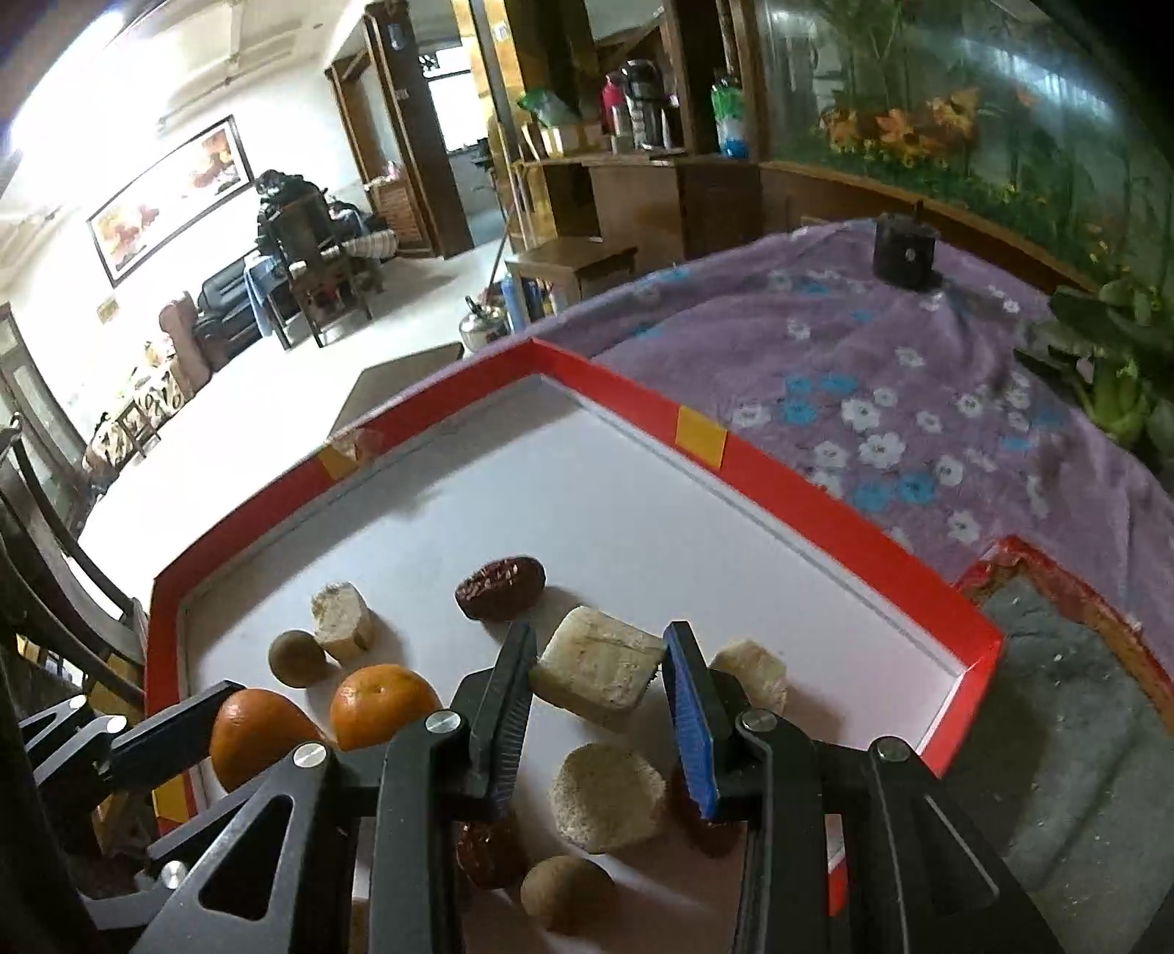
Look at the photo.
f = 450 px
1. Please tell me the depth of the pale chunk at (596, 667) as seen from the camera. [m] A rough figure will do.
0.10 meters.
